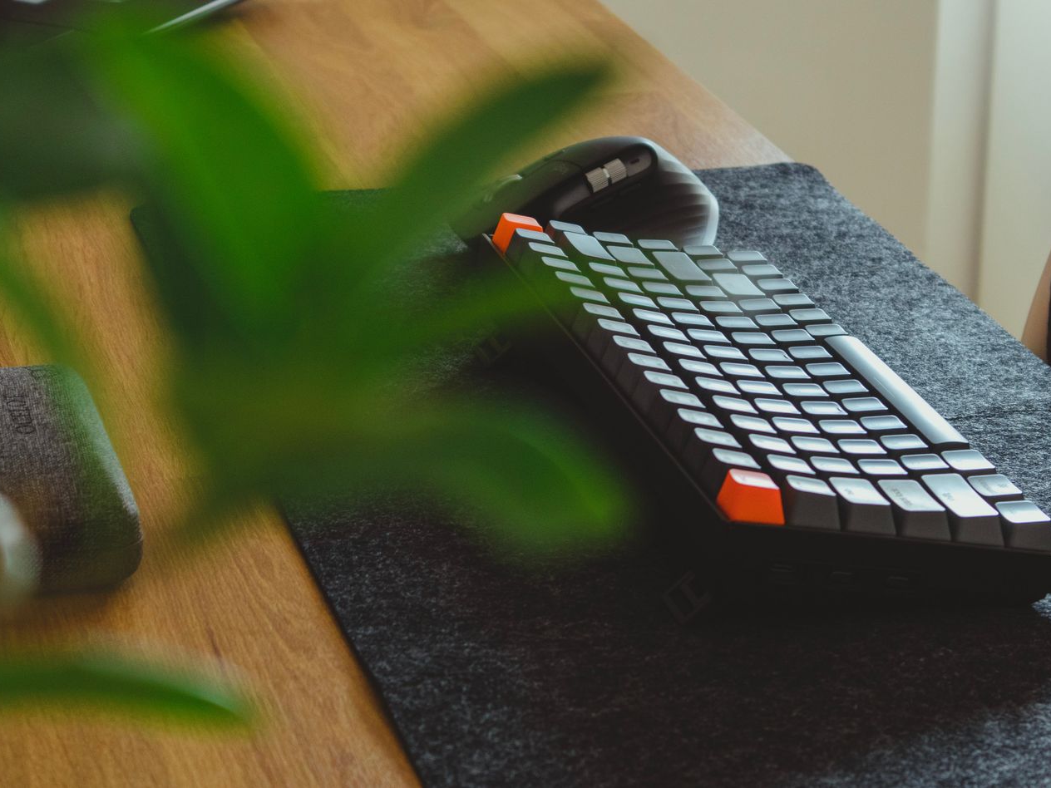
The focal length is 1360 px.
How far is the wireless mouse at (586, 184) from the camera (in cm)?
75.8
